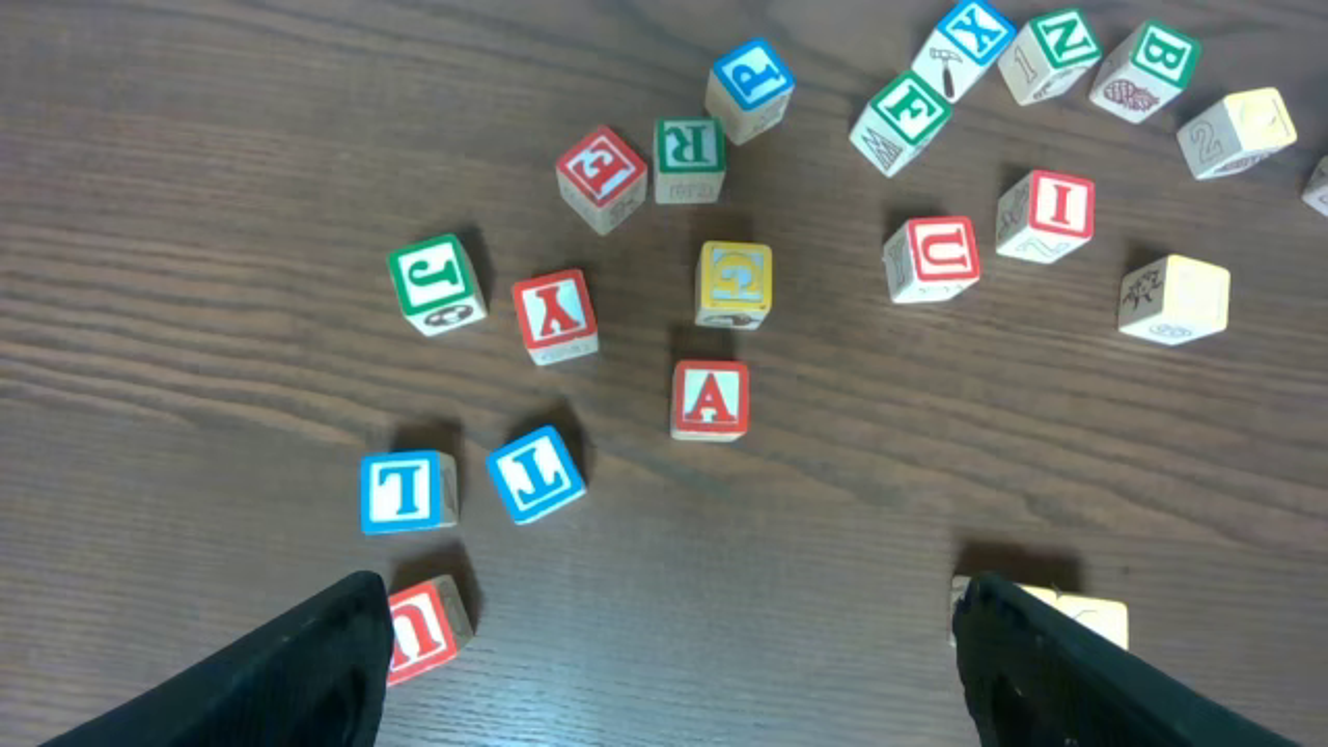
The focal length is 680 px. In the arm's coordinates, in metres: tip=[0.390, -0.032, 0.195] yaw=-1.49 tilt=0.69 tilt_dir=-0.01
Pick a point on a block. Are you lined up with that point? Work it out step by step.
Block: at (1177, 289)
Where the gripper would land if lowered straight down: (627, 557)
Error right in the image: about 0.243 m
Error up in the image: about 0.120 m
Image right, in the arm's axes = (cos(yaw), sin(yaw)) = (cos(-1.49), sin(-1.49)) = (0.081, -0.997)
Image up, in the arm's axes = (-sin(yaw), cos(yaw)) = (0.997, 0.081)
Move = error right * image right + error up * image up = 0.243 * (0.081, -0.997) + 0.120 * (0.997, 0.081) = (0.139, -0.233) m
Goal = tip + move = (0.390, -0.032) + (0.139, -0.233) = (0.529, -0.265) m
Distance to move = sqrt(0.139^2 + (-0.233)^2) = 0.271 m
Lined up (within 0.02 m)? 0.271 >= 0.02, so no
